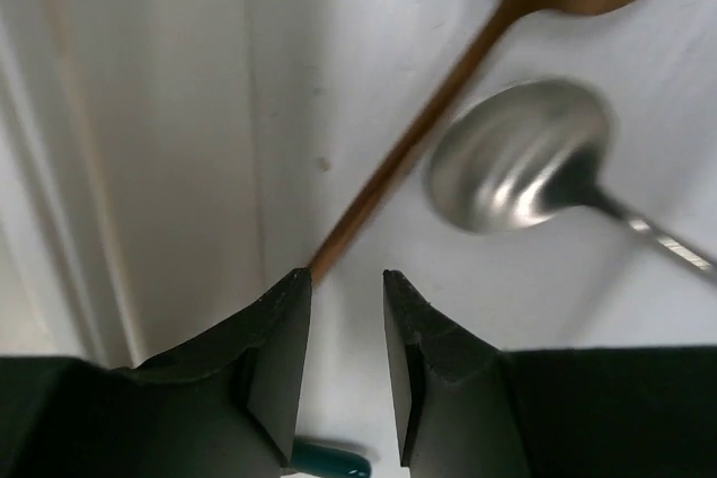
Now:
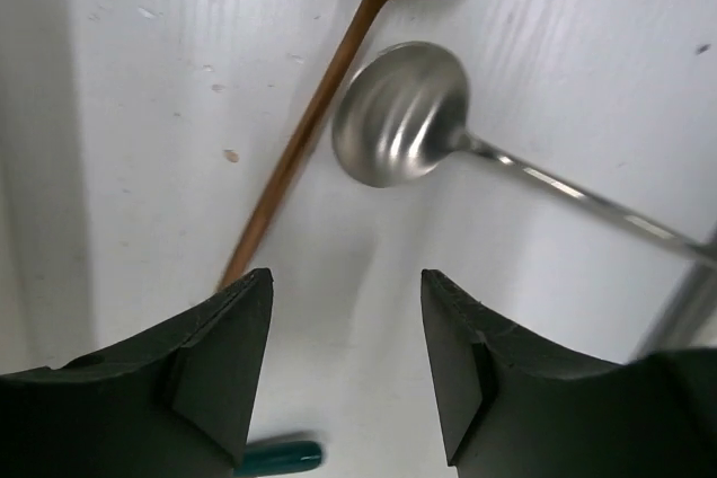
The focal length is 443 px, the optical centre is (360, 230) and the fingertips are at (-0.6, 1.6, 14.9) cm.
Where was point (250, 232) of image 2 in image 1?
[327, 249]
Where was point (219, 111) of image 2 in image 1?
[316, 115]
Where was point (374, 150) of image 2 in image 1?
[476, 191]
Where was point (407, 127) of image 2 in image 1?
[523, 172]
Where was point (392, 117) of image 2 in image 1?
[505, 158]
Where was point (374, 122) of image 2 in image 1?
[482, 160]
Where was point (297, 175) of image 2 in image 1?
[386, 196]
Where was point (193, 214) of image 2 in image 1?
[275, 219]
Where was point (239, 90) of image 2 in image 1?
[340, 97]
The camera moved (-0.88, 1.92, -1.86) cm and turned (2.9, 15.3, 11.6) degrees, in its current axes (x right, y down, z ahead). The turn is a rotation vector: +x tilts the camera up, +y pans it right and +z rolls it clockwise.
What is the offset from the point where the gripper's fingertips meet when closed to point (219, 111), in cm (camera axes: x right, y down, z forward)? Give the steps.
Same point in image 1: (316, 115)
Lens distortion: small
Corrected for the turn = (316, 115) rotated by (-2.9, -15.3, -11.6) degrees = (170, 156)
Parallax in x = 170 − 219 = -49 px
Pixels from centre = 170 − 360 = -190 px
Depth = (focal length × move right − pixels from centre × move ahead) / parallax = (443 × (-0.88) − (-190) × (-1.86)) / (-49) = (-389.84 − 353.4) / (-49) = -743.24 / (-49) = 15.2 cm
Right of the camera = (x − centre x) × depth / focal length = (219 − 360) × 15.2 / 443 = -4.8 cm
Down from the camera = (y − centre y) × depth / focal length = (111 − 230) × 15.2 / 443 = -4.1 cm
From the fingertips = (right, down, depth) − fingertips = (-4.8, -4.1, 15.2) − (-0.6, 1.6, 14.9) = (-4.2, -5.7, 0.3) cm
If I closed now, would that point be between the fingertips? no
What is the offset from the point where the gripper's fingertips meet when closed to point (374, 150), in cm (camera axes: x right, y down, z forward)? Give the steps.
Same point in image 1: (476, 191)
Lens distortion: small
Corrected for the turn = (476, 191) rotated by (-2.9, -15.3, -11.6) degrees = (348, 204)
Parallax in y = 204 − 150 = 54 px
Pixels from centre = 204 − 230 = -26 px
Depth = (focal length × move down − pixels from centre × move ahead) / parallax = (443 × 1.92 − (-26) × (-1.86)) / 54 = (850.56 − 48.36) / 54 = 802.2 / 54 = 14.9 cm
Right of the camera = (x − centre x) × depth / focal length = (374 − 360) × 14.9 / 443 = 0.5 cm
Down from the camera = (y − centre y) × depth / focal length = (150 − 230) × 14.9 / 443 = -2.7 cm
From the fingertips = (right, down, depth) − fingertips = (0.5, -2.7, 14.9) − (-0.6, 1.6, 14.9) = (1.1, -4.3, 0.0) cm
If I closed now, would that point be between the fingertips? no
